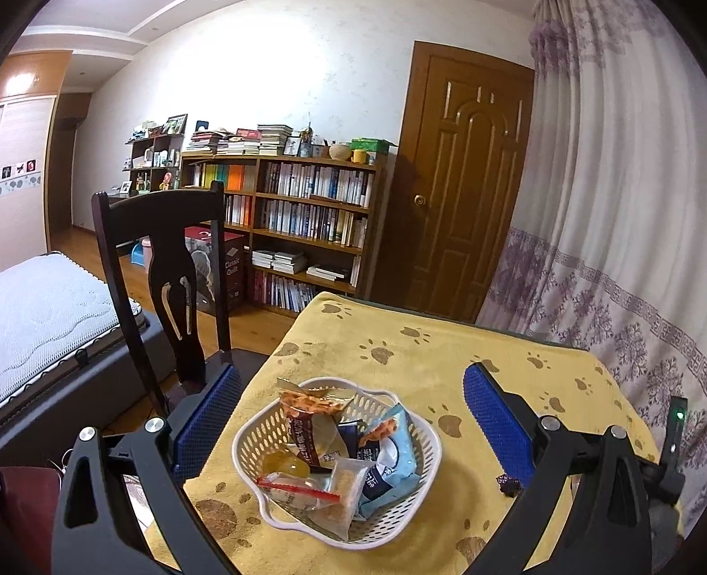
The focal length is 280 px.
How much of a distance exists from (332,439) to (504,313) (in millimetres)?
1498

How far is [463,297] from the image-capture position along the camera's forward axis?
1.84m

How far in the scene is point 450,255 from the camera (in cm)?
178.0

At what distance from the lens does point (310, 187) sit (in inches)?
66.76

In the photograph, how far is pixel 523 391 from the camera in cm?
42.3

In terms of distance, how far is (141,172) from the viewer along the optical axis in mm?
2101

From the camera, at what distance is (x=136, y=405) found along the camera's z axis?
2.957 feet

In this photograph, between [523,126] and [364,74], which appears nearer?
[523,126]

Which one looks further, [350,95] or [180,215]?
[350,95]

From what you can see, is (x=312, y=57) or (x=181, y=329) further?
(x=312, y=57)

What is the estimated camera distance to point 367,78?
1.51 m

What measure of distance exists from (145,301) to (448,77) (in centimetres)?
271.3

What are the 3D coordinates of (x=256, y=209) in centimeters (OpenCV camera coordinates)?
(-67.2, -54.1, 179.3)

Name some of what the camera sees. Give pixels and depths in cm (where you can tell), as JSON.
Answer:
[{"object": "bookshelf", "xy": [304, 218], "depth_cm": 178.0}, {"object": "yellow paw-print cloth", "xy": [398, 349], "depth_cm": 48.9}, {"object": "dark wooden chair", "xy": [168, 273], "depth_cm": 59.1}, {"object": "patterned curtain", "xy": [624, 218]}, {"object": "white slotted basket", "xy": [263, 437], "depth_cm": 23.5}, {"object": "door", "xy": [466, 182], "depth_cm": 159.8}]

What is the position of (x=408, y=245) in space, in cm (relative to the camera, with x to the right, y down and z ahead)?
(36.8, -28.2, 183.4)

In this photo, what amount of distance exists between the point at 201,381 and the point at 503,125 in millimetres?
2073

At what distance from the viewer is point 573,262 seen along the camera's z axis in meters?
0.94

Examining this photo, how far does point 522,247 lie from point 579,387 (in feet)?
3.55
